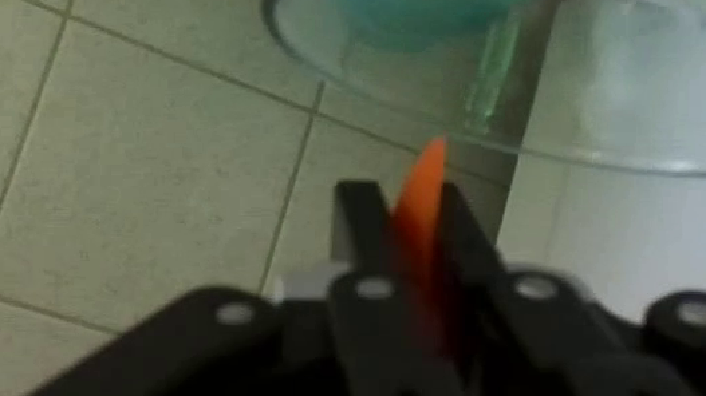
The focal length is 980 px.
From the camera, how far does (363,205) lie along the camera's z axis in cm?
15.8

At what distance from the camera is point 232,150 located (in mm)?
390

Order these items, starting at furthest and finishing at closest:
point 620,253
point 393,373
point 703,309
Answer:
1. point 620,253
2. point 703,309
3. point 393,373

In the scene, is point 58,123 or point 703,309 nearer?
point 703,309

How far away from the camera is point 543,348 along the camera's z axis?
0.384 ft

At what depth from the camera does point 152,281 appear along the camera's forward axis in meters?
0.374

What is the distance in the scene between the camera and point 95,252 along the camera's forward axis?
36.3 cm

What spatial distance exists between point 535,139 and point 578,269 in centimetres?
6.8

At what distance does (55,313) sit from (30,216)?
0.038 metres

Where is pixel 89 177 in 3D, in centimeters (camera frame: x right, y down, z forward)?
(-10.0, -0.8, 36.2)

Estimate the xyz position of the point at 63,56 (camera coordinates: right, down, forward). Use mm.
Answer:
(-109, -53, 357)

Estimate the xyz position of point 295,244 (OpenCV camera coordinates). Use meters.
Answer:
(-0.024, 0.019, 0.403)

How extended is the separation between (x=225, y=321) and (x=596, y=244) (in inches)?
9.70

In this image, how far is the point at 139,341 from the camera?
11.3 cm

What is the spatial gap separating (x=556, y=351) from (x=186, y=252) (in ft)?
0.914

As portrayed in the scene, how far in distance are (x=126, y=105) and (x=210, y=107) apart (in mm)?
35

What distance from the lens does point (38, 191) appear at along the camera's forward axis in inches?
13.89

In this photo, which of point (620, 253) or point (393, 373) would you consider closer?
point (393, 373)

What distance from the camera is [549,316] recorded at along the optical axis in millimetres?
127

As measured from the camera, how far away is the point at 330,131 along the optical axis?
41.1 centimetres

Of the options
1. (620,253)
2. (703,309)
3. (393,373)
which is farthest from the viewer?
(620,253)

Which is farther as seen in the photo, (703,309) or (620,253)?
(620,253)

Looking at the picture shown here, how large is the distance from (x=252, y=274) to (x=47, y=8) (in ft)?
0.432
